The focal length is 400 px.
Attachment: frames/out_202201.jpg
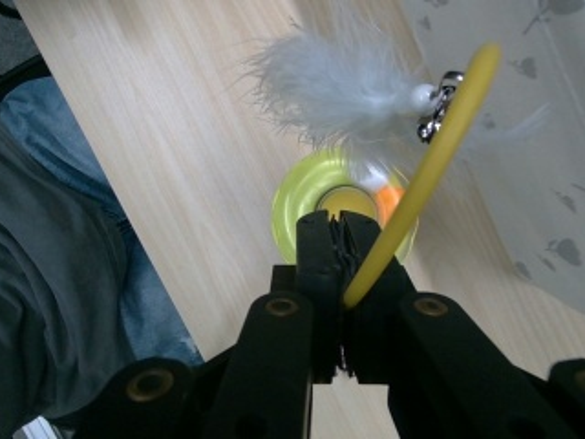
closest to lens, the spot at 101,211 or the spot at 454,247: spot at 454,247
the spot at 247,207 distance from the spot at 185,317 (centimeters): 13
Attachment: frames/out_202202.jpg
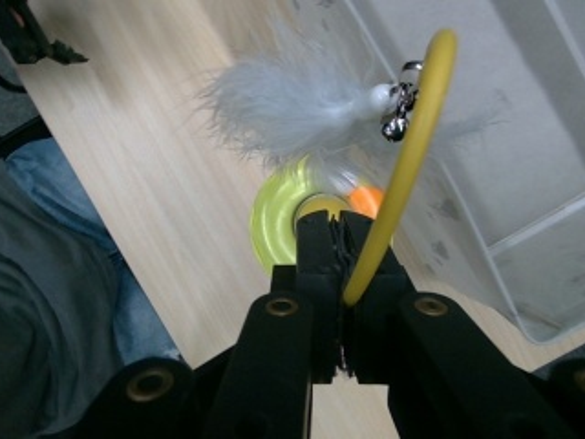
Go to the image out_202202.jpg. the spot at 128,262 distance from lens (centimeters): 49
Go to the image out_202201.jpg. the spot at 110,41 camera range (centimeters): 38
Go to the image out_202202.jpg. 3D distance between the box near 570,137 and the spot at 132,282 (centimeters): 58
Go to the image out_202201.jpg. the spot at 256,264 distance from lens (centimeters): 39
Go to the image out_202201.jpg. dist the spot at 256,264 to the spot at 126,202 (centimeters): 14
